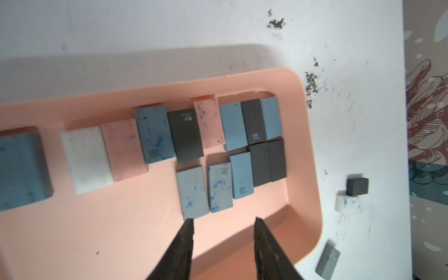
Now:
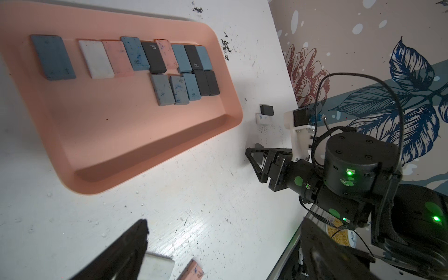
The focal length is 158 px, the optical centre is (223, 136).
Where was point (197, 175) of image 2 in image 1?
out of view
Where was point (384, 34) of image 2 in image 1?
out of view
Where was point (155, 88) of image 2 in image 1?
[180, 194]
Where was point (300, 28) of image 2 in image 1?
out of view
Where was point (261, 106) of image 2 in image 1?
[349, 179]
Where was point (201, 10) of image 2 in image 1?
[281, 23]
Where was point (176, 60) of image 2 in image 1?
[223, 133]
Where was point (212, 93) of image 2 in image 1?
[274, 179]
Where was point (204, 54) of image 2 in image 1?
[272, 111]
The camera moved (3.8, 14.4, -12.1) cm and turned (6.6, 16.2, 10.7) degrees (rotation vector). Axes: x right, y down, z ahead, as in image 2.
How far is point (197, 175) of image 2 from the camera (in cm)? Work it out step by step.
Same point in image 1: out of view, so can't triangulate
Estimated depth ~ 27.7 cm
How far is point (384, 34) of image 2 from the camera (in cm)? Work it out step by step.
Same point in image 1: out of view, so can't triangulate
Estimated depth ~ 40.6 cm
